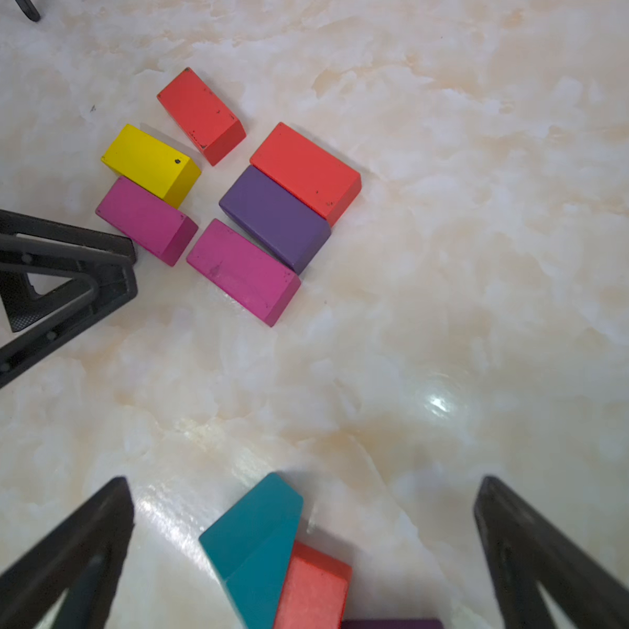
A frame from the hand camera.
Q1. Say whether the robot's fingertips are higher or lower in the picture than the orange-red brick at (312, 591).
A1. Higher.

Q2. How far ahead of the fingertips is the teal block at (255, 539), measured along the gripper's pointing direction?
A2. 2.5 cm.

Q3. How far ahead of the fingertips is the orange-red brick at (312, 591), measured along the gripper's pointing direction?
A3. 1.7 cm.

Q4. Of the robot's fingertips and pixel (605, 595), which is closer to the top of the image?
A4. The robot's fingertips.

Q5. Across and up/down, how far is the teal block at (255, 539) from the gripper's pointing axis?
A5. 2.0 cm to the left, then 5.6 cm down.

